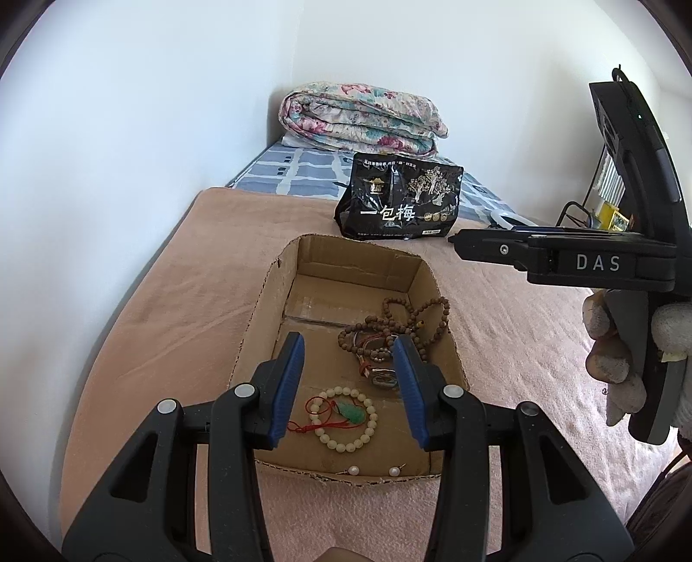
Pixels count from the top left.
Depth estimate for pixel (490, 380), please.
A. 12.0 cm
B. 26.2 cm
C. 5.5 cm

B.

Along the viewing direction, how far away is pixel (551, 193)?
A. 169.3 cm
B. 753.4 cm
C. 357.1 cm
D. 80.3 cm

A.

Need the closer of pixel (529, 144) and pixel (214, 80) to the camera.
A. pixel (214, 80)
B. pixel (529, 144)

A.

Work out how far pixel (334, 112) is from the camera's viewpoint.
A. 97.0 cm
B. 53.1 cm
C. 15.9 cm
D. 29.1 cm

A.

